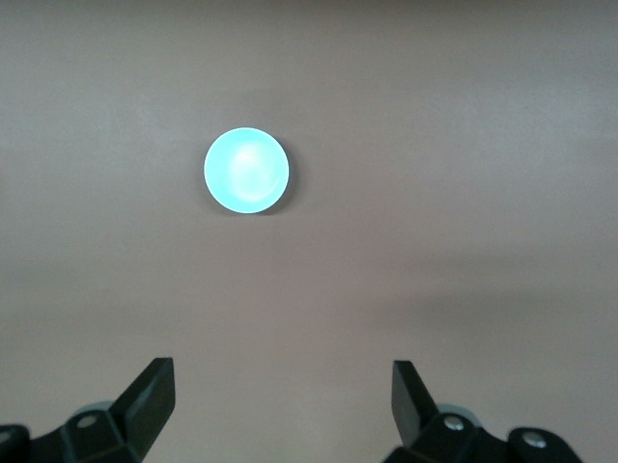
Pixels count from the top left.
**Question:** 5.3 centimeters of clearance, enough for the blue bowl?
**Answer:** no

**Question:** Along the viewing direction, how far away is the blue bowl? In centimetres, please.
**Answer:** 55.9 centimeters

